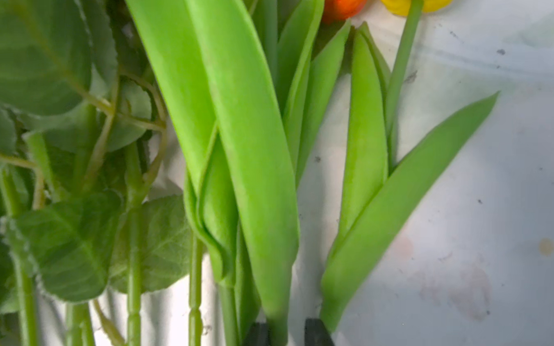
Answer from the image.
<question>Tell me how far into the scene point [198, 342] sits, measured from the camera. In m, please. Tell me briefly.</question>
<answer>Maybe 0.108m.</answer>
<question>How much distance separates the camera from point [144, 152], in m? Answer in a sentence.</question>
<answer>It's 0.111m away.</answer>
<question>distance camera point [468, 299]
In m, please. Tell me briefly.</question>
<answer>Around 0.112m.</answer>
